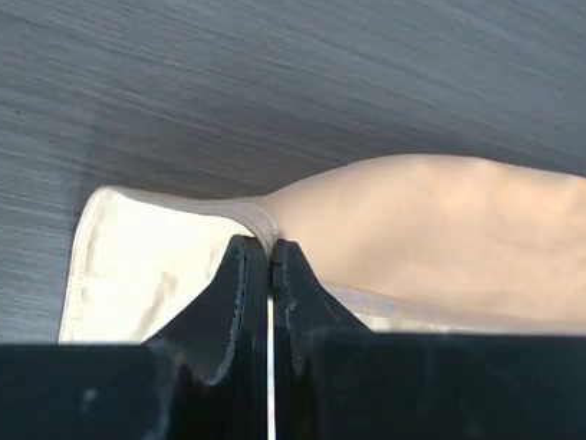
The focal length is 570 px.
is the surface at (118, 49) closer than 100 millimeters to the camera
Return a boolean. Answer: False
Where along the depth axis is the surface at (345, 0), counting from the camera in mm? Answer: 364
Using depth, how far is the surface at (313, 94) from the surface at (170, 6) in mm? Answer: 104
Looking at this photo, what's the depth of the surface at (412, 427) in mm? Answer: 32
